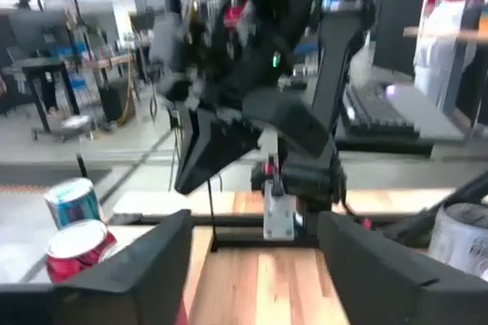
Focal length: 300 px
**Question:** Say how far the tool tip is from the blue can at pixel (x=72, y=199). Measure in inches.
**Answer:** About 11.5 in from the blue can at pixel (x=72, y=199).

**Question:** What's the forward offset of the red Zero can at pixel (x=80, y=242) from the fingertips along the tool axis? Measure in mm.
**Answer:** 141 mm in the pointing direction.

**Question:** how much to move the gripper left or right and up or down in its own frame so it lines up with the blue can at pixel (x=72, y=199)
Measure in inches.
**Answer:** The in-plane displacement from the gripper axis to the blue can at pixel (x=72, y=199) amounts to 7.3 in to the left and 3.6 in down.

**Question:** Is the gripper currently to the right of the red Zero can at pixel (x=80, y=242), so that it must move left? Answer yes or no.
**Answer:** yes

